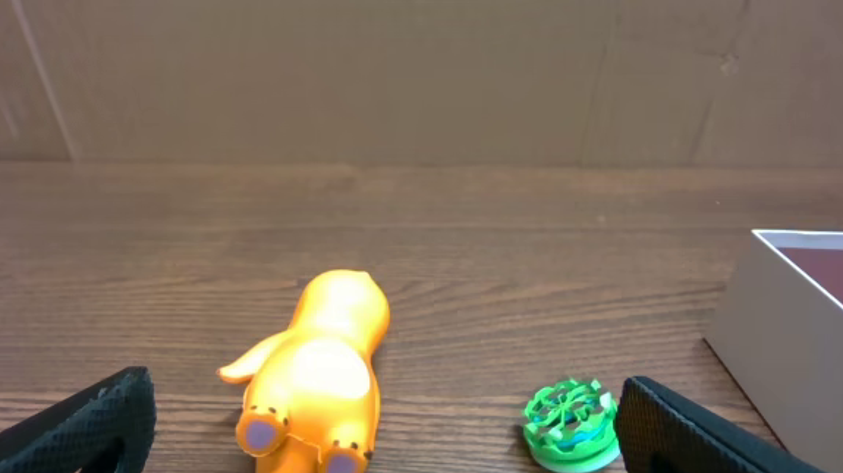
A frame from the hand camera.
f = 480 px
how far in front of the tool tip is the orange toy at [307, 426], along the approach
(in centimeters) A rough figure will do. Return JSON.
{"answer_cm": 8}
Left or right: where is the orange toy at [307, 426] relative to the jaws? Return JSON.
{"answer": "left"}
